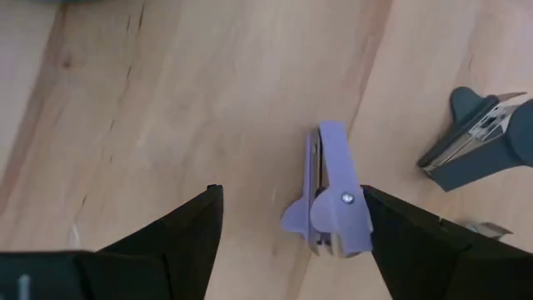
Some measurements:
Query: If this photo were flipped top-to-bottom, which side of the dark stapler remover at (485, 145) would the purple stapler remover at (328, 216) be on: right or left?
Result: Left
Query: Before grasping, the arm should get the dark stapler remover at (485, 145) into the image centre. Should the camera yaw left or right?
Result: Right
